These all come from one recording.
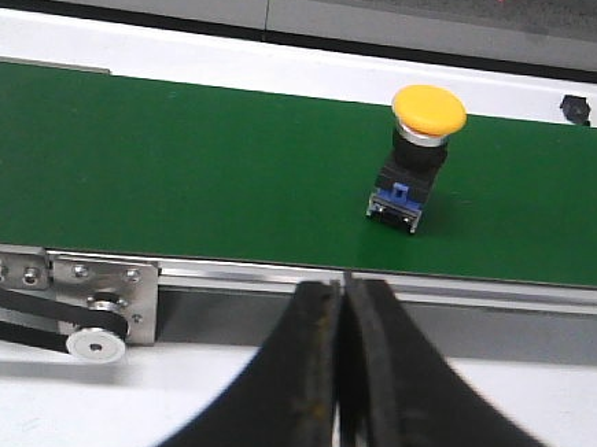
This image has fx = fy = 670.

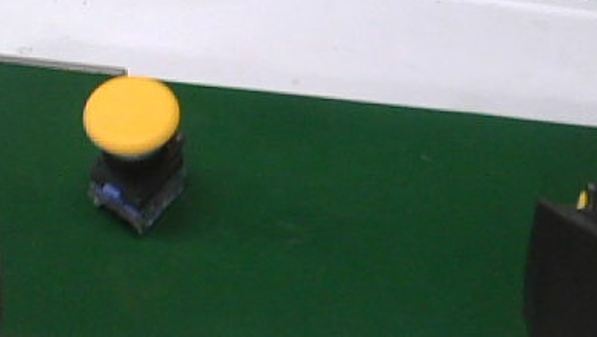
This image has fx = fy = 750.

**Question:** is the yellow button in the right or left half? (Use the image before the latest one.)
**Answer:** Right

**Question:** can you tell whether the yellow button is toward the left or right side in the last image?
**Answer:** Left

